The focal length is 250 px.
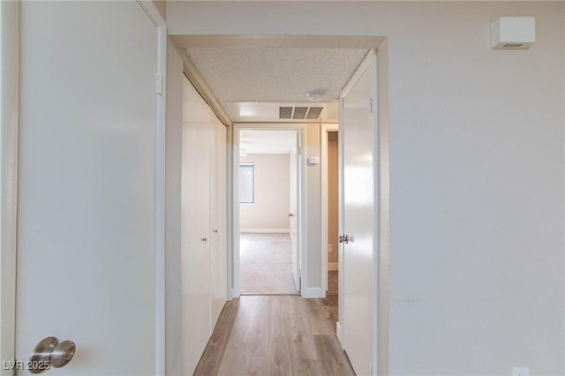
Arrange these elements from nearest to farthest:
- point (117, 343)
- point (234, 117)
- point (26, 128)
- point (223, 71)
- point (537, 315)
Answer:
point (26, 128)
point (117, 343)
point (537, 315)
point (223, 71)
point (234, 117)

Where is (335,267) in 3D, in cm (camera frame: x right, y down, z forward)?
(88, 134, 422)

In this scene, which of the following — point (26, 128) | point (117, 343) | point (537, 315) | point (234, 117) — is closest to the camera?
point (26, 128)

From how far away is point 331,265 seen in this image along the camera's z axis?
4.24m

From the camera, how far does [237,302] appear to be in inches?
117

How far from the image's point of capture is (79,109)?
72cm

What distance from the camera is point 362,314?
1.64 meters

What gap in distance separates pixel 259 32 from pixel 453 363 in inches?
74.6

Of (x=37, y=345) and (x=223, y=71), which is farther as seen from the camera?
(x=223, y=71)

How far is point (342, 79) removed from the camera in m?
1.88

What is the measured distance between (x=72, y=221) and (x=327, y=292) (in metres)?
3.12

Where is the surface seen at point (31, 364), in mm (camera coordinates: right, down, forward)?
(-603, 425, 604)

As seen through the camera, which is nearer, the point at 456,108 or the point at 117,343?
the point at 117,343

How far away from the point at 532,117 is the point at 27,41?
6.42 feet

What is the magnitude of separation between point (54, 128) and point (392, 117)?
1.29 meters

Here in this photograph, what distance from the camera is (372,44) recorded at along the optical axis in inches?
52.0

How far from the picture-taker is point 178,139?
139 cm

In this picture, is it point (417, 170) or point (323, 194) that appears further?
point (323, 194)

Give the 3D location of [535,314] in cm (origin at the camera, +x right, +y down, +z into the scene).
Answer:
(125, 62, 124)

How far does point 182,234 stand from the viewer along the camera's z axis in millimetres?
1485

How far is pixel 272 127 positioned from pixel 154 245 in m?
2.29

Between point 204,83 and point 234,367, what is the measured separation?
2.13 m

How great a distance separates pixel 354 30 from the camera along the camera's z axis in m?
1.25
